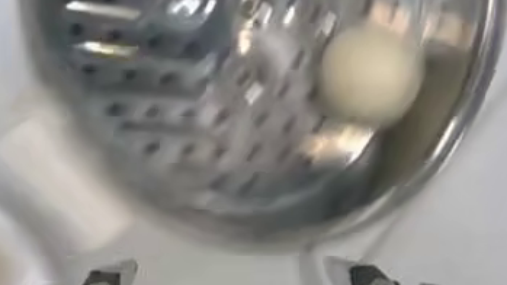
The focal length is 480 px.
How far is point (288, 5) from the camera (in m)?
0.329
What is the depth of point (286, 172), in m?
0.346
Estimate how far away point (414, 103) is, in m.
0.333
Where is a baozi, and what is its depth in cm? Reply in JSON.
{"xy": [372, 73], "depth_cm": 31.7}
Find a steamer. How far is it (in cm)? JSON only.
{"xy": [179, 58], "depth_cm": 30.9}
